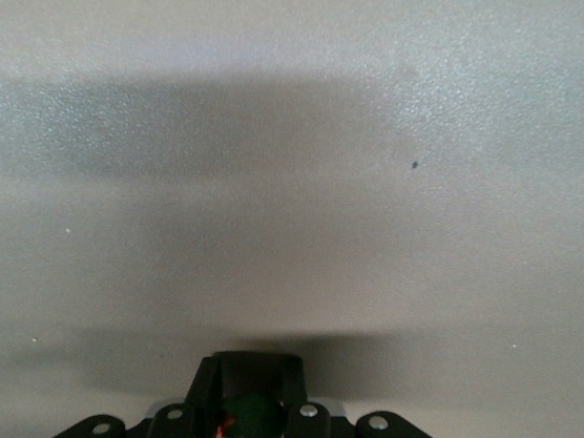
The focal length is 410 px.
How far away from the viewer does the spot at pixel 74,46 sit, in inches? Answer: 5.1in.
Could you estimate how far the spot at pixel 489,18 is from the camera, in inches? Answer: 4.8in.
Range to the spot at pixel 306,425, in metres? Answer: 0.109m.
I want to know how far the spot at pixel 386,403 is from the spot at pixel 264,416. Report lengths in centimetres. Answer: 5.1cm.
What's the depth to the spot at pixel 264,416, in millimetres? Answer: 137mm.
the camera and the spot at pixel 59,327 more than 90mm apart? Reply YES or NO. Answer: YES.
